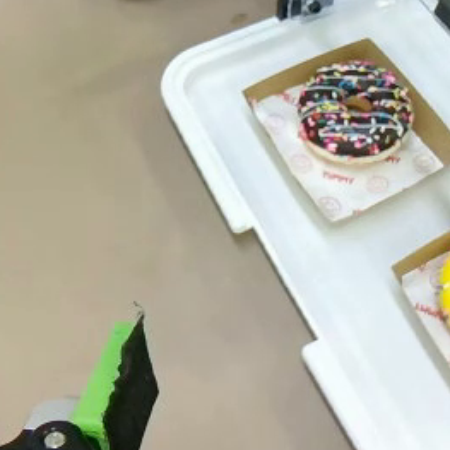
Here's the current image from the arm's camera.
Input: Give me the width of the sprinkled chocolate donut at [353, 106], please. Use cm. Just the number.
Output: 9.1
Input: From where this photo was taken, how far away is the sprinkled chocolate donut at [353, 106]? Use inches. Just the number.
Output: 19.4
